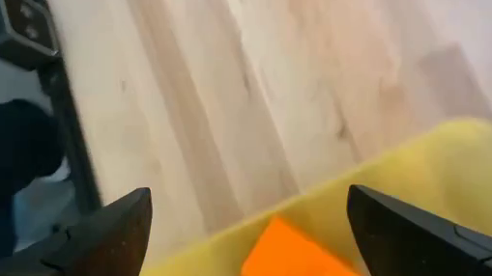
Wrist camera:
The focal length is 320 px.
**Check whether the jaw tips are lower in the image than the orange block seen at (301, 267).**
No.

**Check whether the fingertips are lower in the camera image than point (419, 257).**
No.

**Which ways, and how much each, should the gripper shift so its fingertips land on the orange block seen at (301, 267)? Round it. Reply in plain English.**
The move is 1 inch right, 3 inches down and 2 inches forward.

